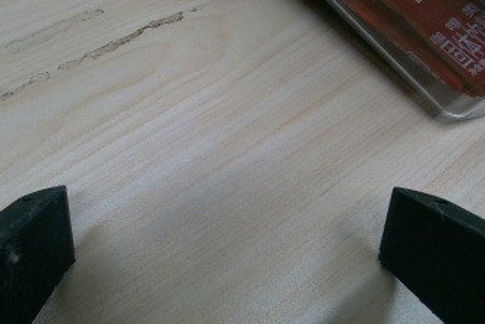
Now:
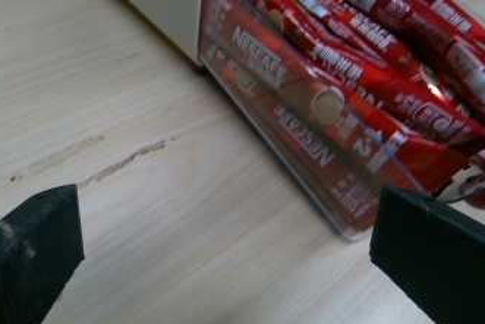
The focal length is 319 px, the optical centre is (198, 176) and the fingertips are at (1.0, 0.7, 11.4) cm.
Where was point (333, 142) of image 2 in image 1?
out of view
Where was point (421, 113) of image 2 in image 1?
out of view
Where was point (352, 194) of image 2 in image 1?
[469, 36]
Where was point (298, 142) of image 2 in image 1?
out of view
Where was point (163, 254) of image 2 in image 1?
[182, 142]
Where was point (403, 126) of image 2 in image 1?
out of view
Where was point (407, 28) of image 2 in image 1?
out of view
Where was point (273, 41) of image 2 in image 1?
out of view
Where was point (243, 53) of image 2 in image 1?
out of view
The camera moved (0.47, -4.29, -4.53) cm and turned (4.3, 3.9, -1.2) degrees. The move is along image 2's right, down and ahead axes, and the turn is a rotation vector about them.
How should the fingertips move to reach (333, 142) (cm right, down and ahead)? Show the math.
Match in image 1: out of view, so can't triangulate
Depth ≈ 14.7 cm
Right of the camera = (x - centre x) × depth / focal length = (333 - 198) × 14.7 / 319 = 6.2 cm
Down from the camera = (y - centre y) × depth / focal length = (142 - 176) × 14.7 / 319 = -1.6 cm
Offset = (right, down, depth) - fingertips = (6.2, -1.6, 14.7) - (1.0, 0.7, 11.4) = (5.2, -2.3, 3.3) cm
If I closed now, would that point be between the fingertips? no
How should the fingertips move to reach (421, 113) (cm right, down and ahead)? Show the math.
Match in image 1: out of view, so can't triangulate
Depth ≈ 12.3 cm
Right of the camera = (x - centre x) × depth / focal length = (421 - 198) × 12.3 / 319 = 8.6 cm
Down from the camera = (y - centre y) × depth / focal length = (113 - 176) × 12.3 / 319 = -2.4 cm
Offset = (right, down, depth) - fingertips = (8.6, -2.4, 12.3) - (1.0, 0.7, 11.4) = (7.6, -3.1, 0.9) cm
If I closed now, would that point be between the fingertips? no
